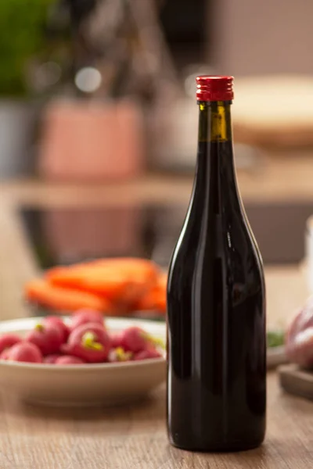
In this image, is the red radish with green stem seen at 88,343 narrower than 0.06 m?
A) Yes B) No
A

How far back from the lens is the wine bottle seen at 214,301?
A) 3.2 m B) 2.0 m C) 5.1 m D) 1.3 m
D

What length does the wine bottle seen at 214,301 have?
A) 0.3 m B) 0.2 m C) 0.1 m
A

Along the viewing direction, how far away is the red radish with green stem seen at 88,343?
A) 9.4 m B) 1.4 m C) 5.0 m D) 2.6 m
B

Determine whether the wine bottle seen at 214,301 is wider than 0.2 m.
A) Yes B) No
B

